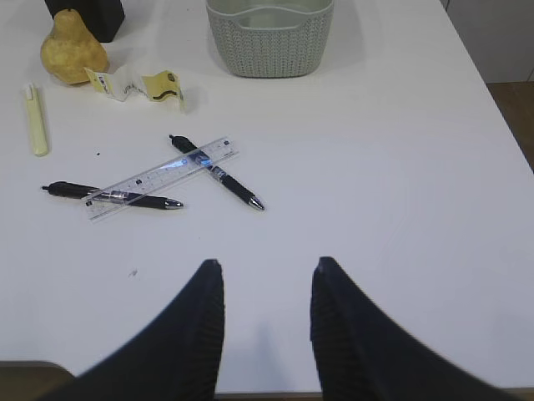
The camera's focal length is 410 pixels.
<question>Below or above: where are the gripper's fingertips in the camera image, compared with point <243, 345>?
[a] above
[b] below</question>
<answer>a</answer>
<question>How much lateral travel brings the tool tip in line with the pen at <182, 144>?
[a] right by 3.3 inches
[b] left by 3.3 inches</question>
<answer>b</answer>
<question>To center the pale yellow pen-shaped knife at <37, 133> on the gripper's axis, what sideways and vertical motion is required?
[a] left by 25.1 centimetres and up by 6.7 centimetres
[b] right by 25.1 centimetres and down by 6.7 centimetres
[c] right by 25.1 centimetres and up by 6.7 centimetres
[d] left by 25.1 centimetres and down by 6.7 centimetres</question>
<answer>d</answer>
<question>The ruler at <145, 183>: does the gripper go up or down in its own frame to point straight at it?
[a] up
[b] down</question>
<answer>b</answer>
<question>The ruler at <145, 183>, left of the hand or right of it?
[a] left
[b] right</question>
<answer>a</answer>
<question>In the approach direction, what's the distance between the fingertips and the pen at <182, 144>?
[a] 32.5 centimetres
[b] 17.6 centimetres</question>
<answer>a</answer>
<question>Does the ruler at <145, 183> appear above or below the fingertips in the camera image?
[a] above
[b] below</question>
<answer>a</answer>
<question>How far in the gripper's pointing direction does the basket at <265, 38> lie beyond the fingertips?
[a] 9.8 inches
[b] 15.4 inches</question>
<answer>b</answer>
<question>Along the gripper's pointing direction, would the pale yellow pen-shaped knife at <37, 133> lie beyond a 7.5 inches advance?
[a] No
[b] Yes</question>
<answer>b</answer>
